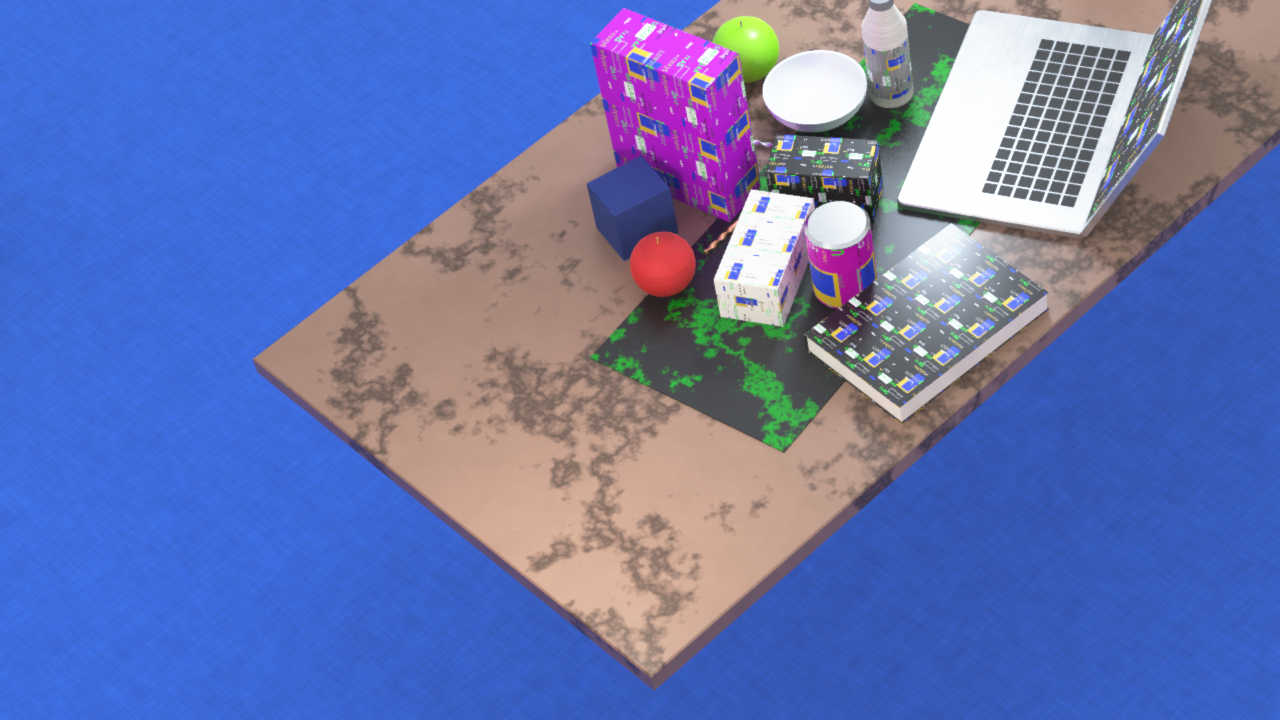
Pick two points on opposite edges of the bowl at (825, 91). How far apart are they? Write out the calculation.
Actual size: about 12.4 cm
Edges: (763, 91), (865, 91)
Size in the image = 865 - 763 = 102 px
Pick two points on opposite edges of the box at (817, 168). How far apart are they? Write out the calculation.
Actual size: about 13.4 cm
Edges: (770, 157), (882, 183)
Size in the image = sqrt((882 - 770)^2 + (183 - 157)^2) = 115 px
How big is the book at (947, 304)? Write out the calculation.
Actual size: about 23.5 cm
Edges: (848, 382), (1004, 261)
Size in the image = sqrt((1004 - 848)^2 + (382 - 261)^2) = 197 px
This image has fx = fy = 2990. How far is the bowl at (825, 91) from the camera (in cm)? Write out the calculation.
Depth = focal length * actual size / size in the image = 2990 * 12.4 / 102 = 363.5 cm
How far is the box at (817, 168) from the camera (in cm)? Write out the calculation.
Depth = focal length * actual size / size in the image = 2990 * 13.4 / 115 = 348.4 cm
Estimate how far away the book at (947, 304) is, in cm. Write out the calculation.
Depth = focal length * actual size / size in the image = 2990 * 23.5 / 197 = 356.7 cm
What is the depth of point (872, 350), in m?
3.345
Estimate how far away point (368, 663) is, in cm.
425.8
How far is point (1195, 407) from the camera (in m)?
4.341
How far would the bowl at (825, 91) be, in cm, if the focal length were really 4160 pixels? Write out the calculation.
Depth = focal length * actual size / size in the image = 4160 * 12.4 / 102 = 505.7 cm
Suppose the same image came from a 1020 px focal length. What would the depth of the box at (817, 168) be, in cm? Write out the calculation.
Depth = focal length * actual size / size in the image = 1020 * 13.4 / 115 = 118.9 cm
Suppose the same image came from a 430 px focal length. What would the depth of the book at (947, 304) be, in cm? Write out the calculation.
Depth = focal length * actual size / size in the image = 430 * 23.5 / 197 = 51.3 cm
